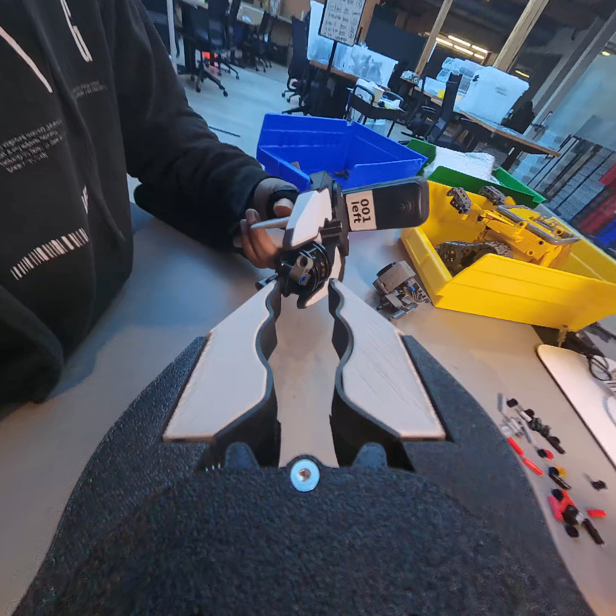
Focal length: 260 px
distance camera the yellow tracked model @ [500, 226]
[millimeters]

362 millimeters

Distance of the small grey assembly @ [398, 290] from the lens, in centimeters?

35.3 centimeters

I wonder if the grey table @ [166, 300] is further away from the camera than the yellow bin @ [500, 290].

no

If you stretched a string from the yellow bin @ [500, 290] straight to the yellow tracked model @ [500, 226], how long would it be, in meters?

0.095 meters

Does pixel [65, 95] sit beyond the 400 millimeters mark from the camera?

no

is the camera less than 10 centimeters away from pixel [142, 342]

no

